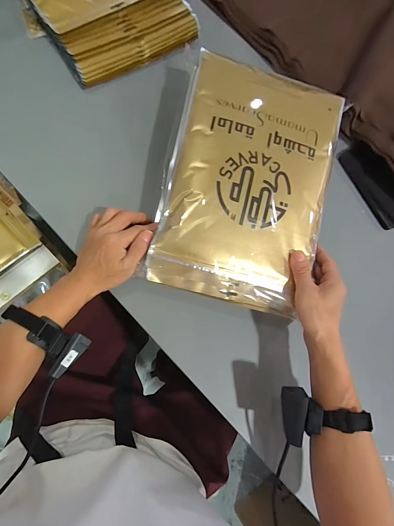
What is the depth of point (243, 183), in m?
0.384
